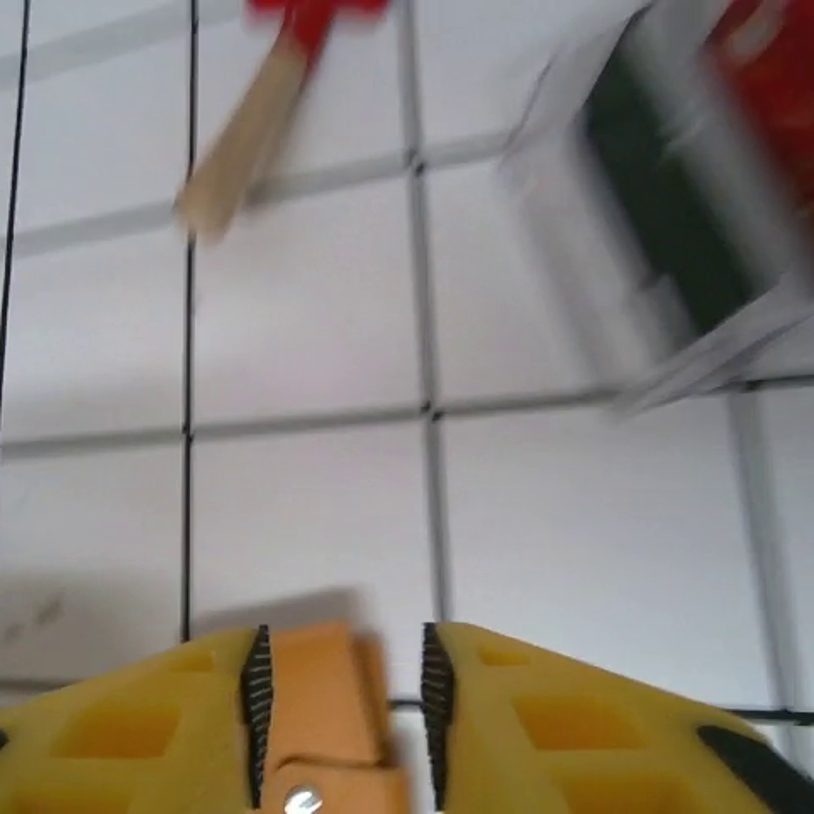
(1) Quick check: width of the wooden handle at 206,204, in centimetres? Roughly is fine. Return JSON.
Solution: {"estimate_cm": 2}
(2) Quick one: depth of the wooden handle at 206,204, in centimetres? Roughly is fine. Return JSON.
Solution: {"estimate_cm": 24}
